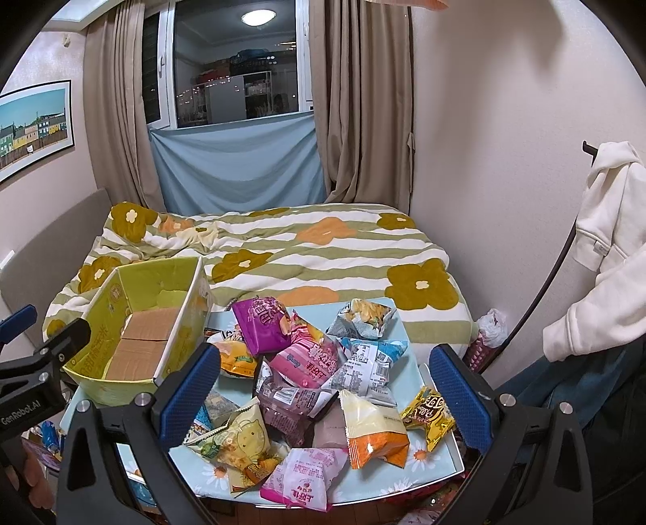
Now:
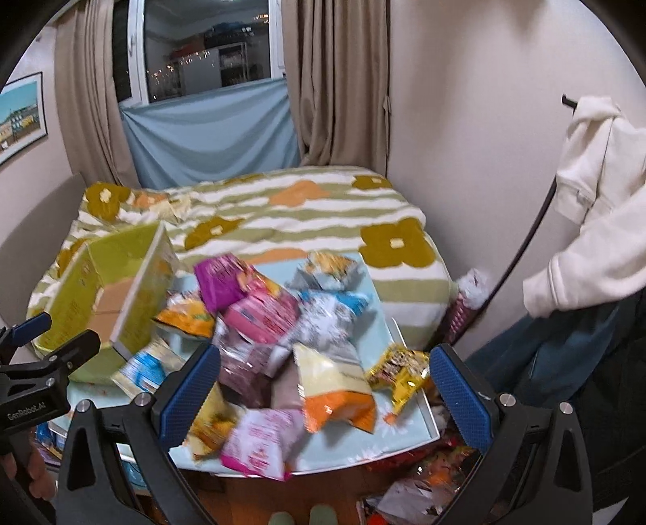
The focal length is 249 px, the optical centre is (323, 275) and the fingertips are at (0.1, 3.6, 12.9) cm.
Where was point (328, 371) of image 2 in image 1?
[372, 415]
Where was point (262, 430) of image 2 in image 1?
[307, 467]
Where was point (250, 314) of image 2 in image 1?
[295, 360]
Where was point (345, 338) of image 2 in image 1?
[384, 383]
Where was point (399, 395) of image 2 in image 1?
[433, 435]
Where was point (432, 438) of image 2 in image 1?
[457, 471]
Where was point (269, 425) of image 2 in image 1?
[314, 462]
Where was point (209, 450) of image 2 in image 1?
[251, 484]
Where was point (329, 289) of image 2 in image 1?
[367, 336]
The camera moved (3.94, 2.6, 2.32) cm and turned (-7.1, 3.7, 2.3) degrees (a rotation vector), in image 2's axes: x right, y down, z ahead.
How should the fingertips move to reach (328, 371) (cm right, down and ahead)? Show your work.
Match in image 1: (372, 415)
Lens distortion: too large to triangulate
Estimated depth ≈ 25.2 cm
Right of the camera ≈ 0.5 cm
Down from the camera ≈ 10.2 cm
Offset = (right, down, depth) - fingertips = (0.5, 10.2, 25.2) - (0.1, 3.6, 12.9) = (0.4, 6.6, 12.3) cm
Between the fingers? no
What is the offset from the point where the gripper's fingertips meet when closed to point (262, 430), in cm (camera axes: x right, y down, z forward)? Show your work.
Match in image 1: (307, 467)
Lens distortion: too large to triangulate
Estimated depth ≈ 21.8 cm
Right of the camera ≈ -6.4 cm
Down from the camera ≈ 16.2 cm
Offset = (right, down, depth) - fingertips = (-6.4, 16.2, 21.8) - (0.1, 3.6, 12.9) = (-6.5, 12.6, 8.9) cm
Between the fingers? no
